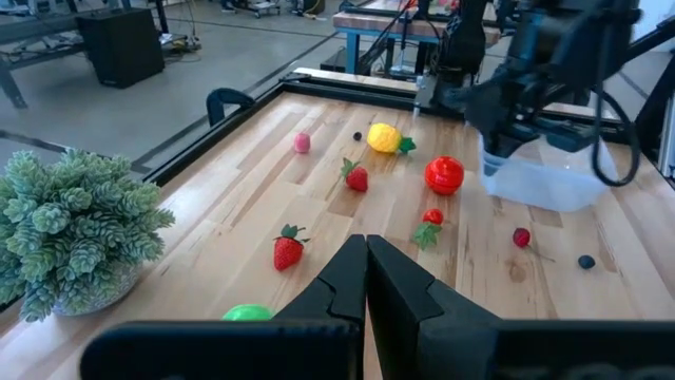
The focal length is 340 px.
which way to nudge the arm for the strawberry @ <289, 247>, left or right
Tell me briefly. Left, judging by the image.
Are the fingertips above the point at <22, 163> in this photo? No.
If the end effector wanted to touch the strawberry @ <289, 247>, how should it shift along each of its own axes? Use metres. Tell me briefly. You'd move 0.066m left, 0.125m down and 0.229m forward.
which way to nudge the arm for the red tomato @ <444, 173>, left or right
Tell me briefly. Right, judging by the image.
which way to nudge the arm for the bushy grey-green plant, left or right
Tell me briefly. Left, judging by the image.
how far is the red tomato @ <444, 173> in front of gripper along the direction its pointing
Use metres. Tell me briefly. Something like 0.355m.
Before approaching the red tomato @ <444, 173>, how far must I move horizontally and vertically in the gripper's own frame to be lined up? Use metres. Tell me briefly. It's 0.132m right and 0.080m down.
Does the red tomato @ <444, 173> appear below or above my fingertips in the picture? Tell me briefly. In the picture, the red tomato @ <444, 173> is above the fingertips.
